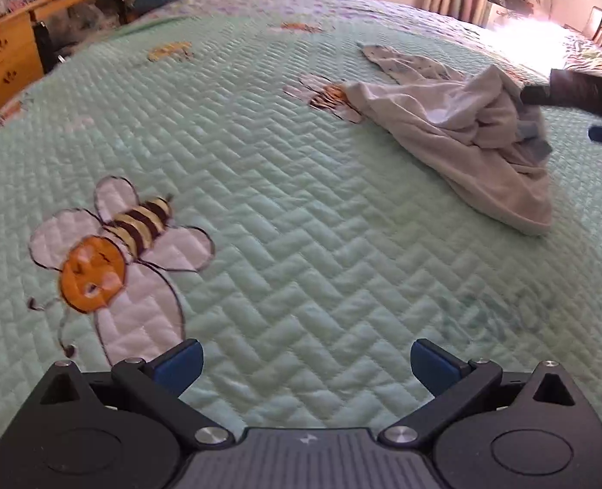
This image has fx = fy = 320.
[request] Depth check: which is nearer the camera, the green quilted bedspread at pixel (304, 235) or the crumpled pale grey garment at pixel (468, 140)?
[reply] the green quilted bedspread
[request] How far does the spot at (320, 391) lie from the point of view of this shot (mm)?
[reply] 160 mm
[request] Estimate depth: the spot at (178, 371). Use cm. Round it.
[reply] 11 cm
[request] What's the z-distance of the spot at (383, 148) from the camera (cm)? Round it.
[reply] 30 cm
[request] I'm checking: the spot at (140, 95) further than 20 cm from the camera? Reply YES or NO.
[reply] YES
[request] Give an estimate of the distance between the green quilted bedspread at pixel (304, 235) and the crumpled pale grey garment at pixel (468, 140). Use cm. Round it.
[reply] 20 cm
